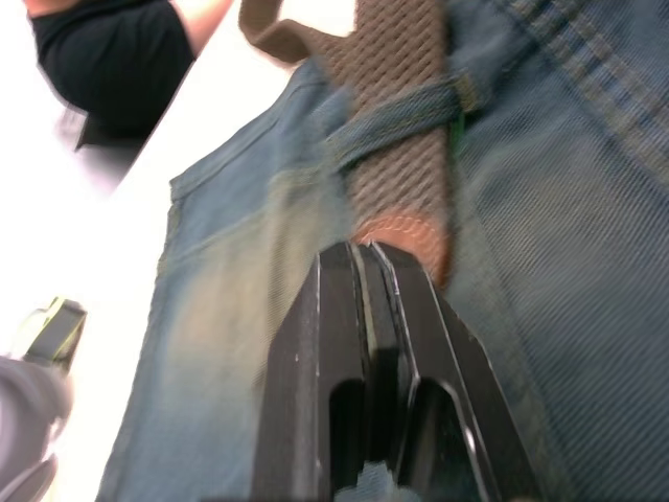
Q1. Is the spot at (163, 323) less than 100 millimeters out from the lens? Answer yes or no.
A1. No.

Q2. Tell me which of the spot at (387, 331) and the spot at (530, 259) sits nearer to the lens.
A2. The spot at (387, 331).

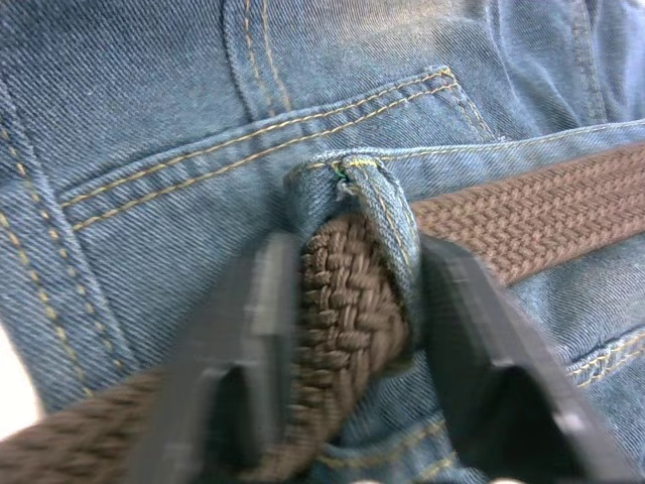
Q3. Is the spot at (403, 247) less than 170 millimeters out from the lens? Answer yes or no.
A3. Yes.

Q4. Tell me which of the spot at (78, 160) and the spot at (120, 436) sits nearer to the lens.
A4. The spot at (120, 436).

